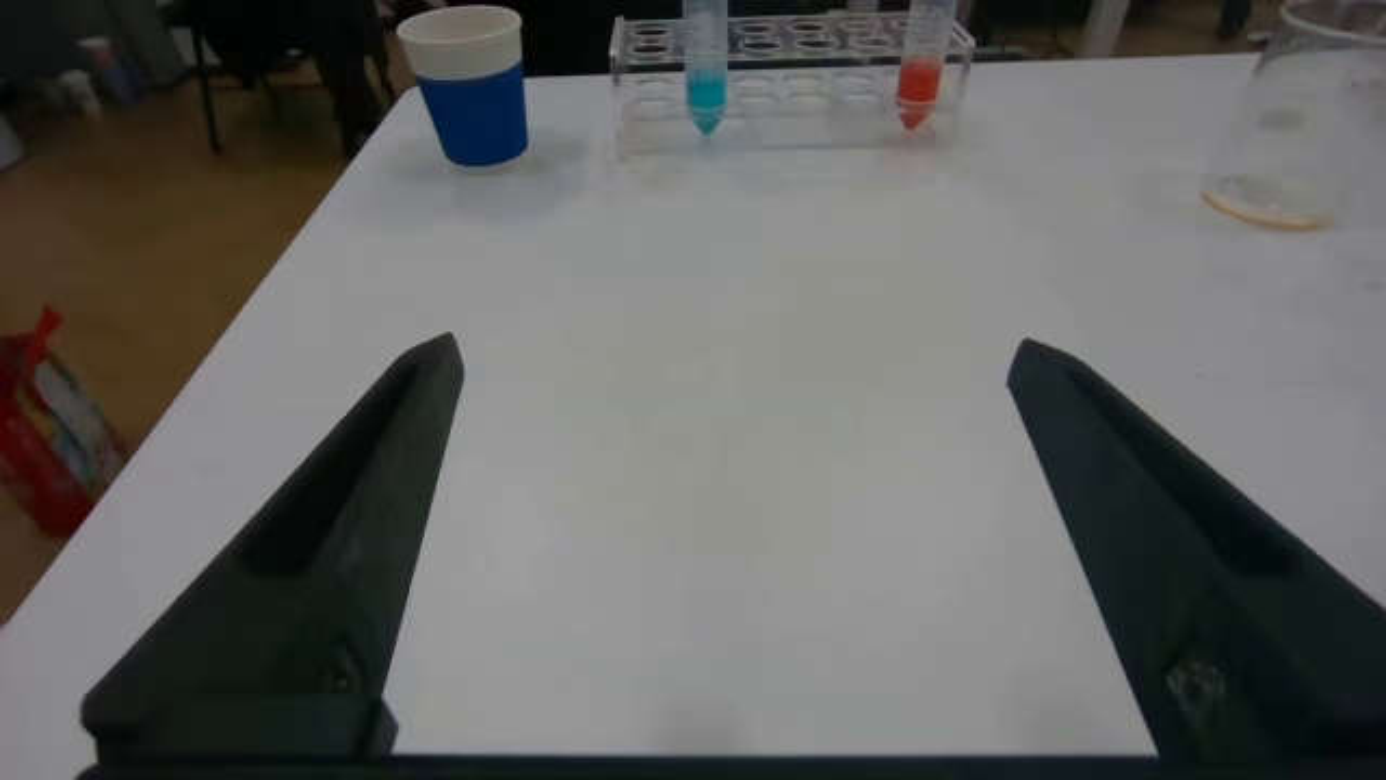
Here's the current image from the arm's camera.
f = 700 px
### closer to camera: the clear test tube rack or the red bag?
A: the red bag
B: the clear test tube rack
B

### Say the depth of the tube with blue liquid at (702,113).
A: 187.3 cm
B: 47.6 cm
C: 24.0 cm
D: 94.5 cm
B

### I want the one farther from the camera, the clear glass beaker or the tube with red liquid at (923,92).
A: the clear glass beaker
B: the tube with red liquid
B

